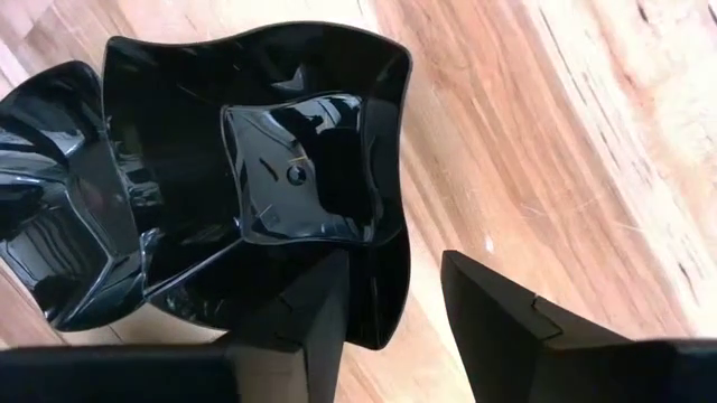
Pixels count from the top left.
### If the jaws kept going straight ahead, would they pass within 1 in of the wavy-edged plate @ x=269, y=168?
no

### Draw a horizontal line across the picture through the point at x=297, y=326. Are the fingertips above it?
yes

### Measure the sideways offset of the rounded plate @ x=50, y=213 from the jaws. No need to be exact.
5 in left

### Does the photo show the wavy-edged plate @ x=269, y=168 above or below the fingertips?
above

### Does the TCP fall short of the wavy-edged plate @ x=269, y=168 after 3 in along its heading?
no

